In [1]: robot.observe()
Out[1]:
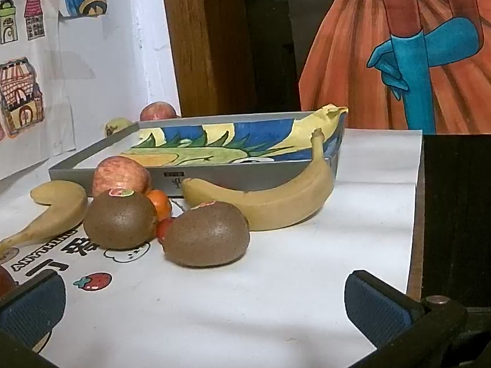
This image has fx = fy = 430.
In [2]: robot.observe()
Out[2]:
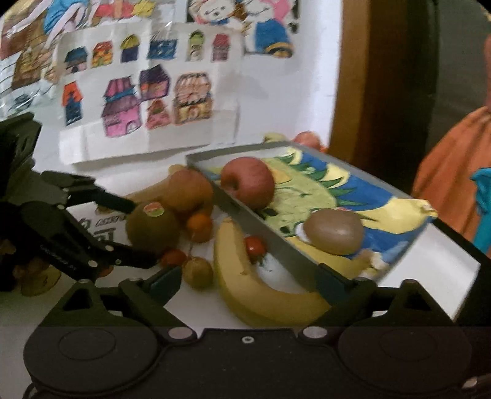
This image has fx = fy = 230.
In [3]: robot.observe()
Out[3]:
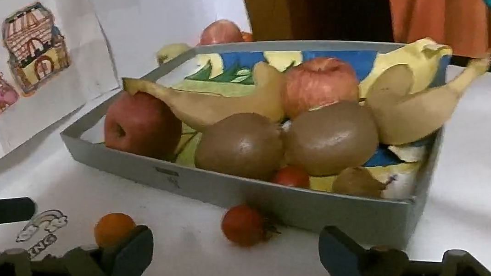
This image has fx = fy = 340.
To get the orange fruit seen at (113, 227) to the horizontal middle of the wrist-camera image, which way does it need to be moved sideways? Right
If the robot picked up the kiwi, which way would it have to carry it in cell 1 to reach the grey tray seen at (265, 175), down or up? Up
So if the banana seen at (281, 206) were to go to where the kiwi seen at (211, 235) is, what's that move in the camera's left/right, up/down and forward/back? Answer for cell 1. Left by 6.1 centimeters; down by 1.7 centimeters; back by 4.7 centimeters
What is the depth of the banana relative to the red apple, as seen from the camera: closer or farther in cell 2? Closer
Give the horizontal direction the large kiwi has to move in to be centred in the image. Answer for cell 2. Right
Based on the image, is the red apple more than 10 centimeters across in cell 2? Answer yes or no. No
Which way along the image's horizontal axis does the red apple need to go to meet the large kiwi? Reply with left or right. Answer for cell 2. Left
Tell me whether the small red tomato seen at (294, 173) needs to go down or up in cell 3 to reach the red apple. Up
